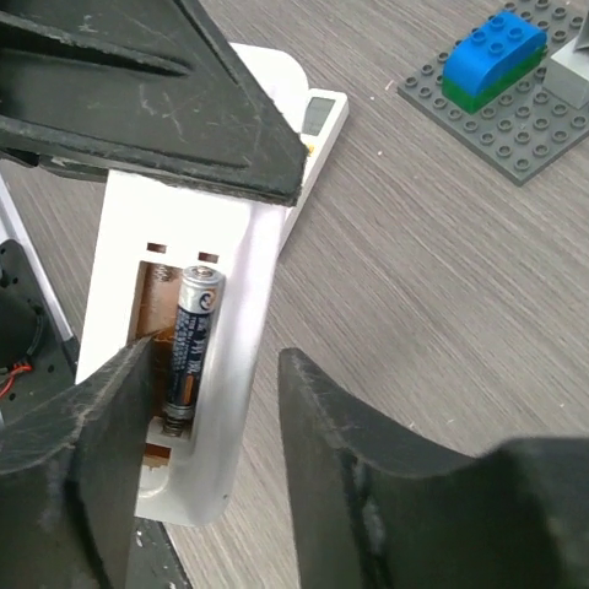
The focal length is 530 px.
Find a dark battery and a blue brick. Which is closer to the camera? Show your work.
Dark battery: pixel (194, 333), depth ≈ 13.6 cm
Blue brick: pixel (497, 55), depth ≈ 35.8 cm
Comparison: 13.6 < 35.8
Answer: dark battery
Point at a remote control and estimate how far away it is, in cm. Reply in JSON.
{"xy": [249, 277], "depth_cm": 14.0}
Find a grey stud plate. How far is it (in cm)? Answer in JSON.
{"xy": [560, 135], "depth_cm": 36.2}
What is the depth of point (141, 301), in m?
0.144
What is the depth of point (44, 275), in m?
0.485
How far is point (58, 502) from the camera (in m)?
0.070
